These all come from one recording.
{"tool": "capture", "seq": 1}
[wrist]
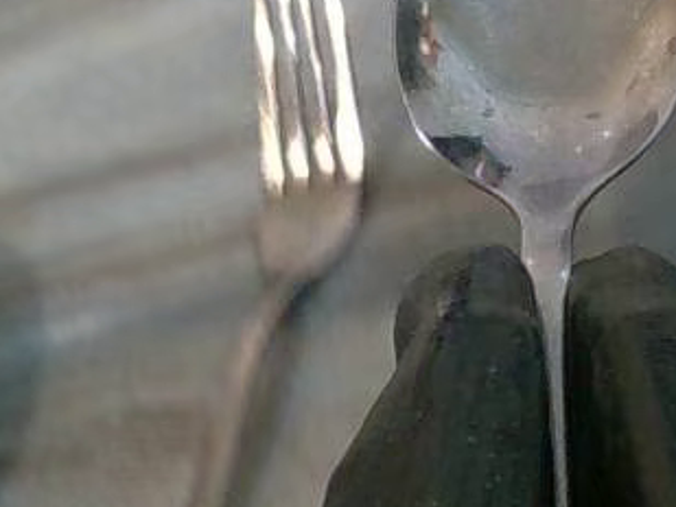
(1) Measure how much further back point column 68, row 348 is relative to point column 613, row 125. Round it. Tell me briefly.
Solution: 0.07m behind.
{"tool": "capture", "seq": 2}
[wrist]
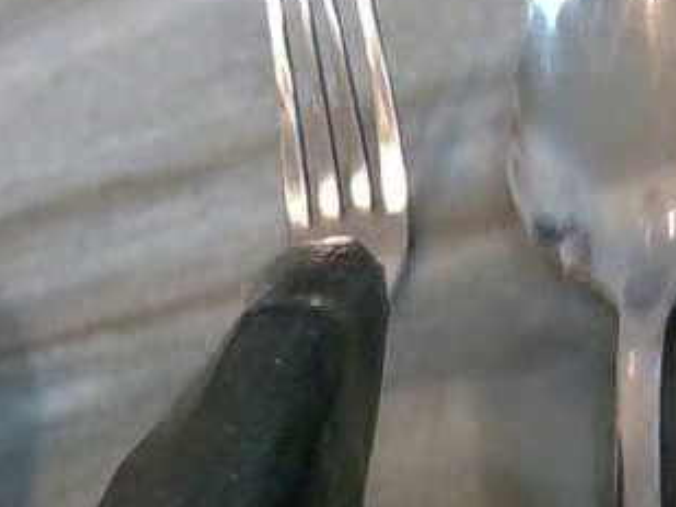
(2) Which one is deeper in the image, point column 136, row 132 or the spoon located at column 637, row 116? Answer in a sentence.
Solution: Point column 136, row 132 sits farther back.
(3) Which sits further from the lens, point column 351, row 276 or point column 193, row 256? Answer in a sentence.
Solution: The farther one is point column 193, row 256.
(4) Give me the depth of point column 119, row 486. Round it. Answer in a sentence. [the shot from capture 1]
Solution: That's 0.15m.
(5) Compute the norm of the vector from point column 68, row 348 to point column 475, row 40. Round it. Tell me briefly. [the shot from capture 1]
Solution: About 0.11m.
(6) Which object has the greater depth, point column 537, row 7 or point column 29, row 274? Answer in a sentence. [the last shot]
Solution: Point column 29, row 274 lies farther out.
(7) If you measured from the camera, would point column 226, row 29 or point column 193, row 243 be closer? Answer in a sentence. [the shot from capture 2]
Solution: The nearer one is point column 193, row 243.
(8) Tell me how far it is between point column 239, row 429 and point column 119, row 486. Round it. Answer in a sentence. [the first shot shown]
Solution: They're about 0.02m apart.
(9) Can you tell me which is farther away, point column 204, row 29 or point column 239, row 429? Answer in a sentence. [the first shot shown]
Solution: It's point column 204, row 29.
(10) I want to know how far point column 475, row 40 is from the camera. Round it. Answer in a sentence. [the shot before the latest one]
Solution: It's about 0.12m away.
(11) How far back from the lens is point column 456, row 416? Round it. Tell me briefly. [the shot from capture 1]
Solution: Close to 0.07m.
